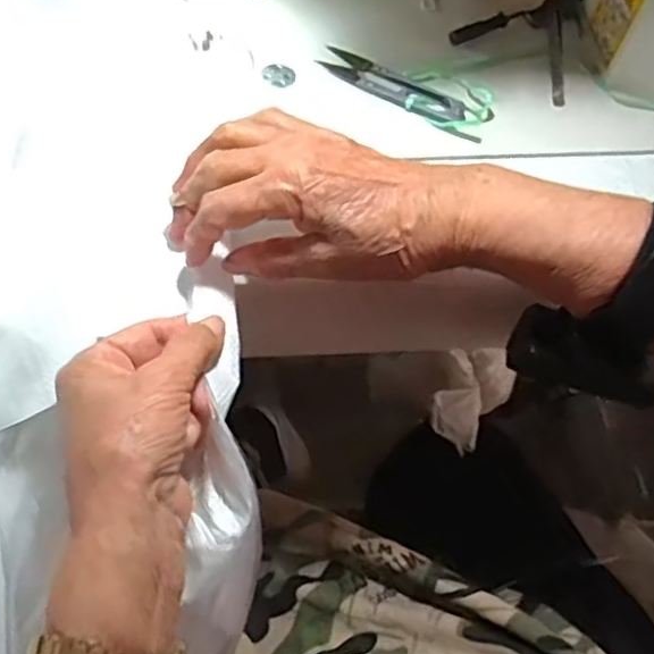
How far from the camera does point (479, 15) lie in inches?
18.73

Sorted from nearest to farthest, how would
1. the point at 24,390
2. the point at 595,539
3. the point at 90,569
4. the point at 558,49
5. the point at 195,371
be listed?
1. the point at 90,569
2. the point at 195,371
3. the point at 24,390
4. the point at 558,49
5. the point at 595,539

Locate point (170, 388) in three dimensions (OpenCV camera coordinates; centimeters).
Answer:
(-6.6, 2.6, 30.1)

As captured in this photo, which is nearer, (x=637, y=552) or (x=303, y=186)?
(x=303, y=186)

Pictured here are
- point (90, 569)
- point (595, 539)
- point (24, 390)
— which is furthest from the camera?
point (595, 539)

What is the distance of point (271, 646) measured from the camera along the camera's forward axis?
1.585 feet

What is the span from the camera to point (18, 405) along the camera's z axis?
353 mm

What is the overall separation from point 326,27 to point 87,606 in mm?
373

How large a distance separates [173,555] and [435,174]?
20.1 centimetres

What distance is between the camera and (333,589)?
1.628ft

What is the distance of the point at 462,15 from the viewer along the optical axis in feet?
1.565

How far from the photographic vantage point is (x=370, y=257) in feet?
1.076

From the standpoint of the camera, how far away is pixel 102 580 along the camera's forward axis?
0.262m

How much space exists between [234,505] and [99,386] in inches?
3.13

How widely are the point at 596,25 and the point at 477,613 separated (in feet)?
1.236

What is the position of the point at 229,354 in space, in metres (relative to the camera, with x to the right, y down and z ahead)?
(-0.048, 0.013, 0.354)

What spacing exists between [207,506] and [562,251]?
19.2 centimetres

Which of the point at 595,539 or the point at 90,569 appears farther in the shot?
the point at 595,539

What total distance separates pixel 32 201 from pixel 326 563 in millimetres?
311

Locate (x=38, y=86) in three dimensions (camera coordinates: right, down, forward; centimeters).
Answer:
(-15.3, -12.7, 36.5)

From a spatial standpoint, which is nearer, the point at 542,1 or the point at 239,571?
the point at 239,571

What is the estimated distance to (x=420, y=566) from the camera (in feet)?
1.573

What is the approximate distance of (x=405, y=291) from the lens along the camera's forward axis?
1.351 ft
